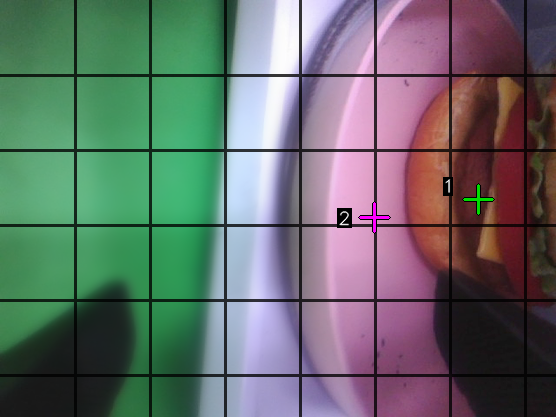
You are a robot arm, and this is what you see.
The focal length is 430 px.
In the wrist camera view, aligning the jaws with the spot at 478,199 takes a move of 3.4 inches right and 0.2 inches up.
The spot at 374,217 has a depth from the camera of 7.6 inches.
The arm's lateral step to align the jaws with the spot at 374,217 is 1.7 inches right.
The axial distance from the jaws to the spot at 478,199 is 2.7 inches.
